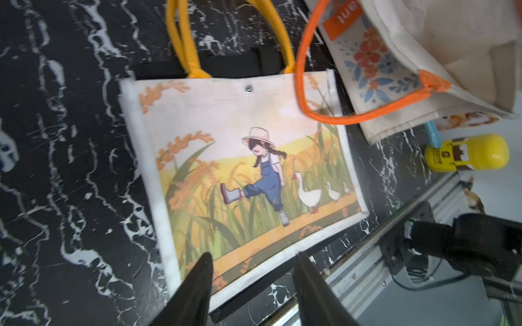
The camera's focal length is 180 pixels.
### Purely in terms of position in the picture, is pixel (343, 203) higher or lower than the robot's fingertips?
higher

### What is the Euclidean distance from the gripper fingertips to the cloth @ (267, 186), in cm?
16.5 cm

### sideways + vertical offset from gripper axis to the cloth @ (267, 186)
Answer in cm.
right: 1.7 cm / down: 6.1 cm

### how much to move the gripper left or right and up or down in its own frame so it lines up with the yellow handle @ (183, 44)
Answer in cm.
left: 8.5 cm / up: 10.4 cm

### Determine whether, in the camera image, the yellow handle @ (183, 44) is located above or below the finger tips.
above

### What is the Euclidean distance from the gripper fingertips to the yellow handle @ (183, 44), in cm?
23.3 cm

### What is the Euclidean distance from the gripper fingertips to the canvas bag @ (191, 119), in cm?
17.3 cm

